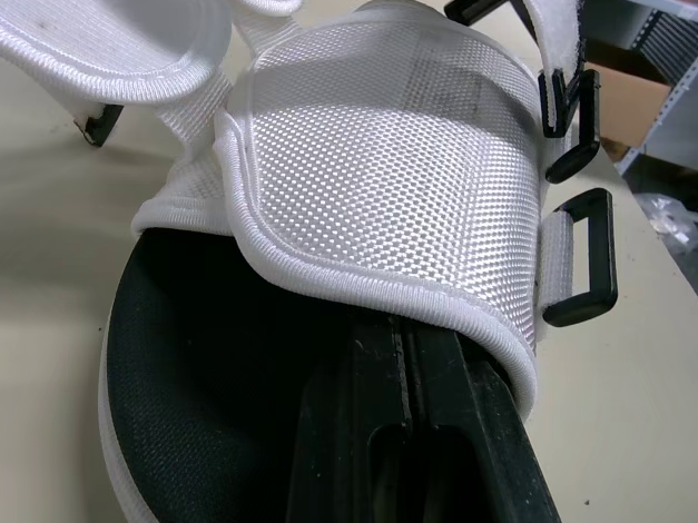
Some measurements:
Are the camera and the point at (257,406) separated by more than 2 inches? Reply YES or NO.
YES
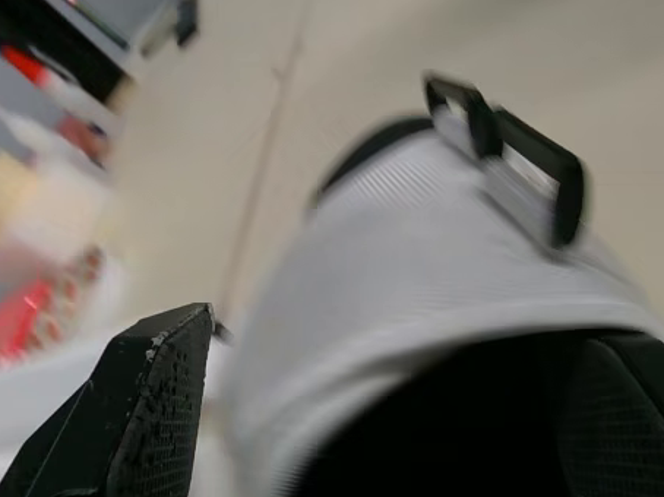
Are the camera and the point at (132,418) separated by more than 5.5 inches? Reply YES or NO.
NO
